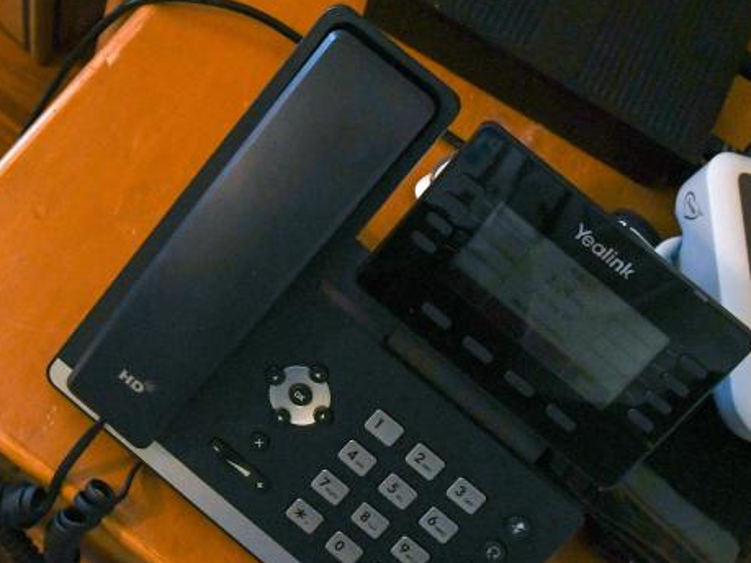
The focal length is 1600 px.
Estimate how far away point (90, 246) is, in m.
0.699
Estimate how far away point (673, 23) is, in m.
0.753
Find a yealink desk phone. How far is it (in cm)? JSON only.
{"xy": [390, 349], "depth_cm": 65.7}
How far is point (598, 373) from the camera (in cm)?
64.6
